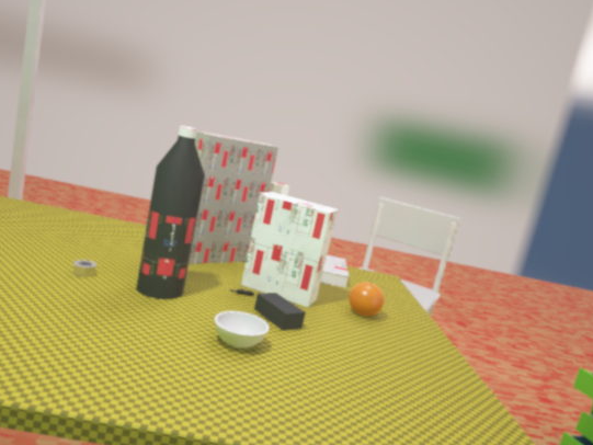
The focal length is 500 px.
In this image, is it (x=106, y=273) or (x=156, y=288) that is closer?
(x=156, y=288)

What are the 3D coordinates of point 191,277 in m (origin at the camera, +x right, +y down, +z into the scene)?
(-0.224, 0.118, 1.049)

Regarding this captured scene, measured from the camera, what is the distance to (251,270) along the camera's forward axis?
1.063 metres

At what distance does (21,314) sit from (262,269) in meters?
0.467

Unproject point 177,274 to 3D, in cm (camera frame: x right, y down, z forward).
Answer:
(-21.9, 9.6, 90.4)

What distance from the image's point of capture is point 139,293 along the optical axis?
90.7cm

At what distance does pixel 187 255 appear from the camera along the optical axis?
0.916m

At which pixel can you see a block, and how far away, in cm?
[280,311], 89.1 cm

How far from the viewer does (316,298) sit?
3.556 feet

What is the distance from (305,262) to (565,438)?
1.792m

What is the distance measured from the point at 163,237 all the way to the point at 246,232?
370mm

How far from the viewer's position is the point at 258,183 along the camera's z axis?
1.212m

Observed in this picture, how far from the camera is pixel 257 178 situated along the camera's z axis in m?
1.204

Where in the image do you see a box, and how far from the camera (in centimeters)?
[229, 195], 116.2 centimeters

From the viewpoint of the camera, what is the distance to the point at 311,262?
1.017 m

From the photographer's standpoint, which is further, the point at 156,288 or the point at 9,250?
the point at 9,250

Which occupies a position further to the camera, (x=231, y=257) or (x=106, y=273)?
(x=231, y=257)

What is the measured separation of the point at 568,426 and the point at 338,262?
6.018 feet

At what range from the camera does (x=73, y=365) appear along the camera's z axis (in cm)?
63.0

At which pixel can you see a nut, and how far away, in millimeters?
(84, 269), 915 millimeters

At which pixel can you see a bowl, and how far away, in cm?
[240, 326], 82.9 cm
